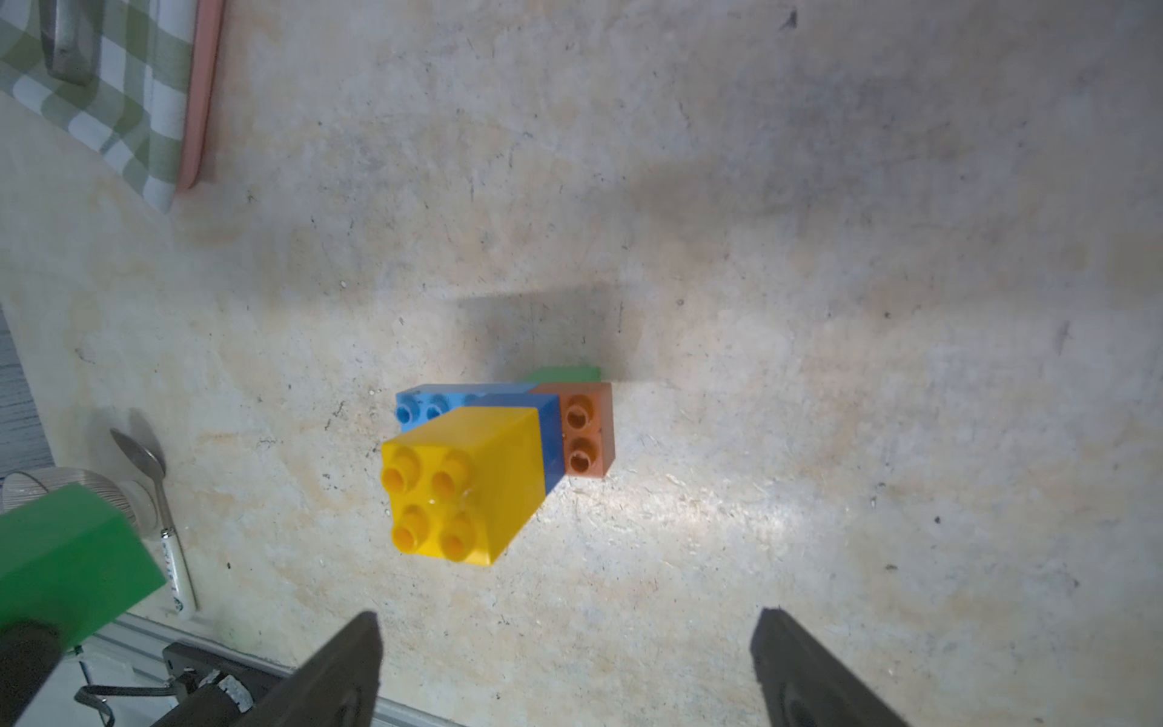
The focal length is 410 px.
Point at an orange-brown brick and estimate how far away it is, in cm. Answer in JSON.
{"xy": [587, 400], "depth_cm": 15.3}
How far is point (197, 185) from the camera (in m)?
0.28
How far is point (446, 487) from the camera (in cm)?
11.0
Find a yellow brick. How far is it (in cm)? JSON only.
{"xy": [462, 478], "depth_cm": 10.7}
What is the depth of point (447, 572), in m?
0.28
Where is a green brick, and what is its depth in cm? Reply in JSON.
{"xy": [103, 571], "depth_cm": 12.0}
